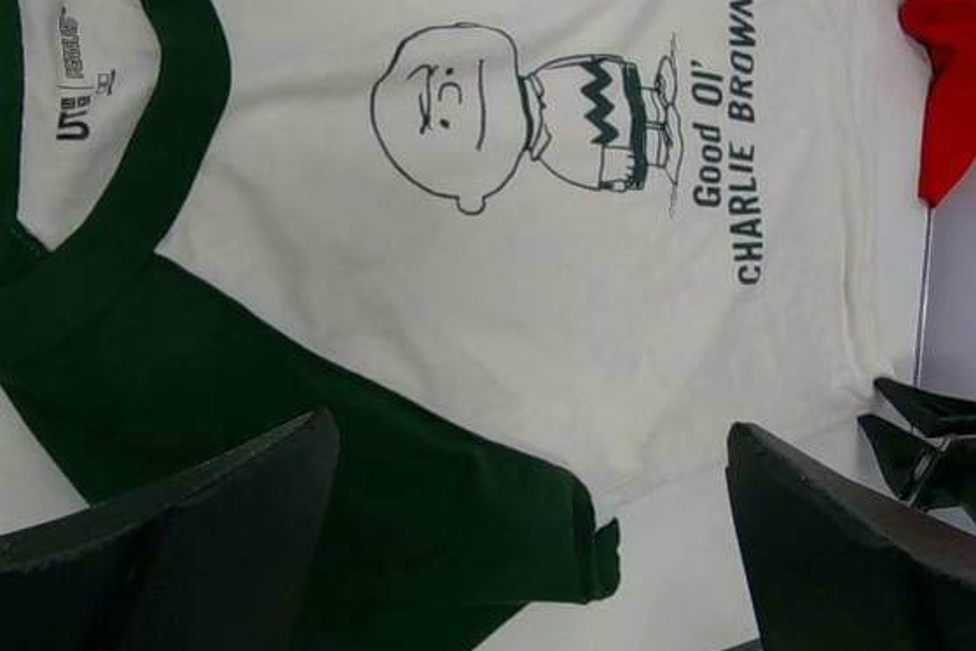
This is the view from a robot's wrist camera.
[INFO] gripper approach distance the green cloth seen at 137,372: 7.8 cm
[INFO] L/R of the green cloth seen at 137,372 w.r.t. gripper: left
